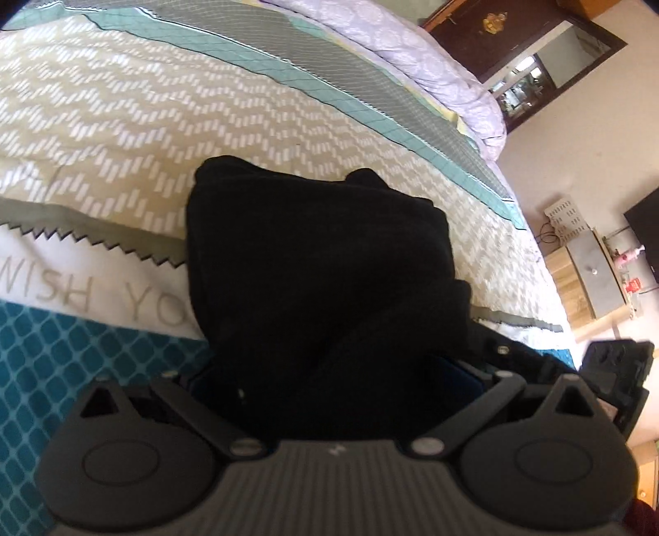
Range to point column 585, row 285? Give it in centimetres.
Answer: 99.9 cm.
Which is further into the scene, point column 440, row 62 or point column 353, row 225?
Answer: Probably point column 440, row 62.
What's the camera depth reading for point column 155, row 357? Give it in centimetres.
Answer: It's about 11.6 cm away.
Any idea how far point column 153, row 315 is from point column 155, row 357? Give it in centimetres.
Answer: Roughly 2.0 cm.
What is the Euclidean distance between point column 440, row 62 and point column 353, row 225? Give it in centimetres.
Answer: Approximately 103.6 cm.
